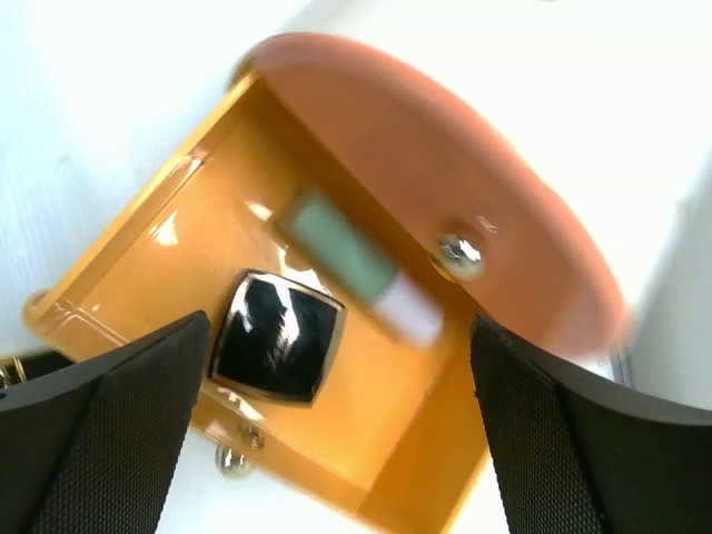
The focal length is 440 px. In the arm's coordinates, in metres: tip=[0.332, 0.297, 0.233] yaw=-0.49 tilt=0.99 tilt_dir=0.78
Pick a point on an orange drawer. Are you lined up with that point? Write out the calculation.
Orange drawer: at (467, 167)
Going straight down, the gripper lands at: (270, 310)
Offset right in the picture ≈ 0.037 m
Offset up in the picture ≈ 0.052 m
Picture right, in the arm's axes = (cos(yaw), sin(yaw)) = (cos(-0.49), sin(-0.49)) = (0.882, -0.471)
Picture up, in the arm's axes = (-sin(yaw), cos(yaw)) = (0.471, 0.882)
Move = offset right × picture right + offset up × picture up = 0.037 × (0.882, -0.471) + 0.052 × (0.471, 0.882) = (0.057, 0.028) m
Goal = tip + move = (0.332, 0.297) + (0.057, 0.028) = (0.389, 0.325) m
Length of the move = √(0.057² + 0.028²) = 0.064 m
Lined up (within 0.02 m)? 0.064 ≥ 0.02, so no
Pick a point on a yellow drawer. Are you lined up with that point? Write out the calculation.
Yellow drawer: at (367, 406)
Going straight down, the gripper lands at: (270, 310)
Offset right in the picture ≈ 0.071 m
Offset up in the picture ≈ -0.064 m
Picture right, in the arm's axes = (cos(yaw), sin(yaw)) = (cos(-0.49), sin(-0.49)) = (0.882, -0.471)
Picture up, in the arm's axes = (-sin(yaw), cos(yaw)) = (0.471, 0.882)
Move = offset right × picture right + offset up × picture up = 0.071 × (0.882, -0.471) + (-0.064) × (0.471, 0.882) = (0.032, -0.090) m
Goal = tip + move = (0.332, 0.297) + (0.032, -0.090) = (0.364, 0.207) m
Length of the move = √(0.032² + (-0.090)²) = 0.096 m
Lined up (within 0.02 m)? 0.096 ≥ 0.02, so no
